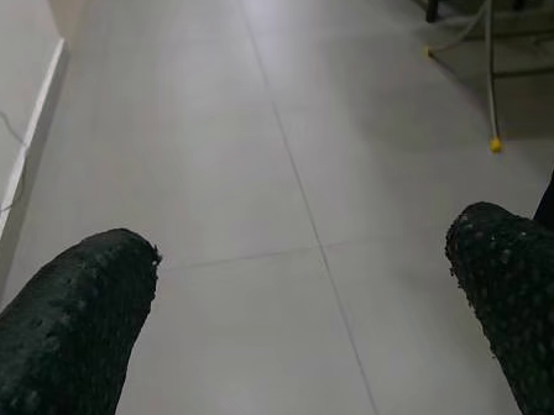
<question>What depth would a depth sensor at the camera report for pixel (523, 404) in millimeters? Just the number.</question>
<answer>81</answer>
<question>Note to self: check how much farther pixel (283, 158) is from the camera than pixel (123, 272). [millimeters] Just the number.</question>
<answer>1193</answer>
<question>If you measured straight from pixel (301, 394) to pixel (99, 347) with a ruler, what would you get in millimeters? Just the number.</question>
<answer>864</answer>
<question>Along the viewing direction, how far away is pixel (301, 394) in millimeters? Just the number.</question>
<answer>880</answer>
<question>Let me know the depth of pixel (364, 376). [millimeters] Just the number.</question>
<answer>894</answer>
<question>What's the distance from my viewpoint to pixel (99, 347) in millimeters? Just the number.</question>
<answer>74</answer>
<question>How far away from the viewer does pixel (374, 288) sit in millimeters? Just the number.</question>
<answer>1006</answer>
